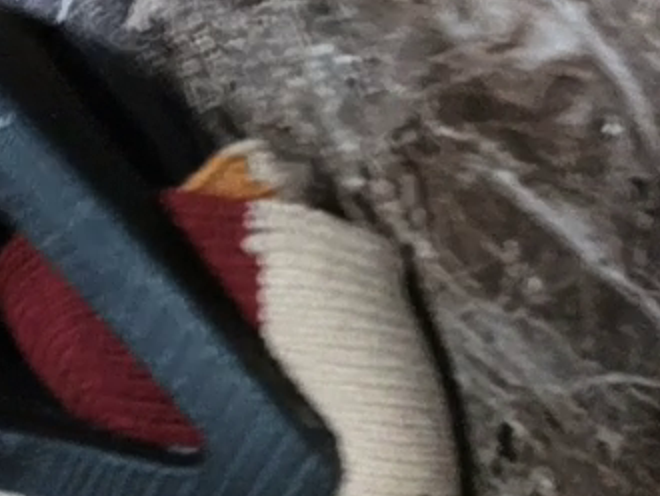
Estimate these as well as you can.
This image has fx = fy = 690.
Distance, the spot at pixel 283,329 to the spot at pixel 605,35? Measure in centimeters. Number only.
4.9

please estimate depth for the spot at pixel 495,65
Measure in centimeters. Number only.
7.9

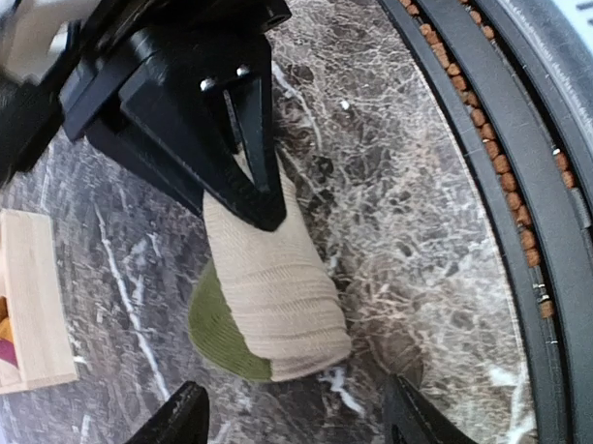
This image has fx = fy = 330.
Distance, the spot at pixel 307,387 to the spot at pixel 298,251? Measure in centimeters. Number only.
7.2

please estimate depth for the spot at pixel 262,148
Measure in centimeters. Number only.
12.5

